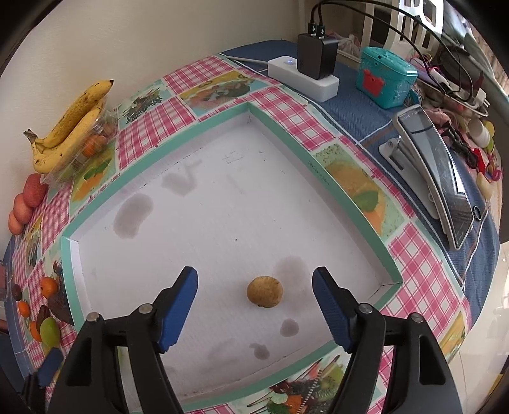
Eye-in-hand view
Tell me the distance from the viewpoint to the small brown round fruit at pixel x=264, y=289. A rough figure will do.
=> 0.13 m
width check, the small brown round fruit at pixel x=264, y=289 vs 0.04 m: is it wider
Write 1 for yes and 0 for no.
=> 0
